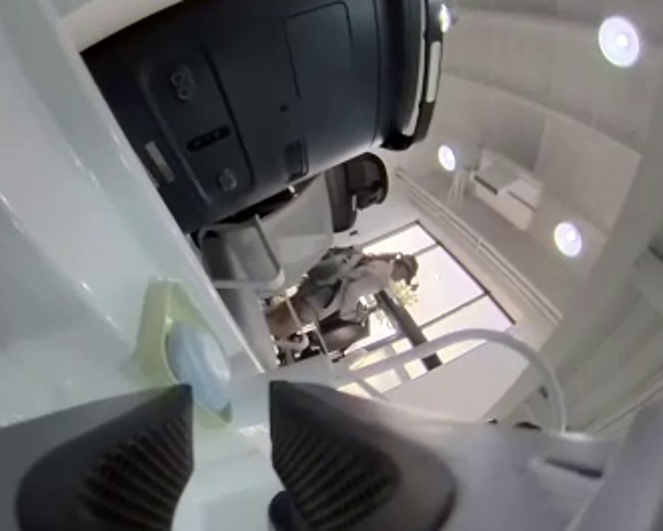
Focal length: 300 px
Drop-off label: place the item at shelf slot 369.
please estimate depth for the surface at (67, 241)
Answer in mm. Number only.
112

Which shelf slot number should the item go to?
Slot 369

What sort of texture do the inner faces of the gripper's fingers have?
They have a ribbed texture of parallel ridges.

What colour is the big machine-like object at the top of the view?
Black or very dark grey

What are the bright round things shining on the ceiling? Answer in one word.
Lights

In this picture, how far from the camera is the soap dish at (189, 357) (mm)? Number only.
186

